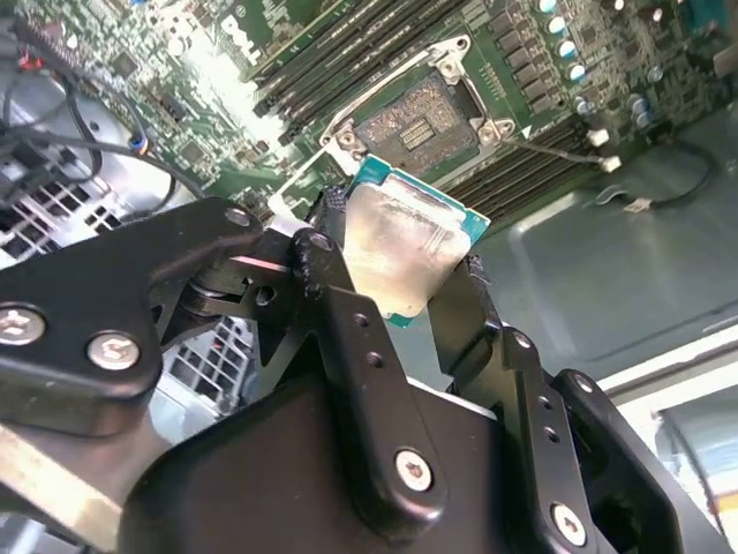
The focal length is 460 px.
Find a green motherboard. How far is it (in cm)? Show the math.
Pixel: (245, 87)
Opposite edges: (140, 111), (713, 111)
Span in the image = 713 - 140 = 573 px
True span ≈ 34.1 cm
Distance = focal length · true span / span in the image = 460 · 34.1 / 573 = 27.4 cm
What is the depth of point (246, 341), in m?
0.377
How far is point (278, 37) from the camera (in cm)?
24.8
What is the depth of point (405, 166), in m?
0.286
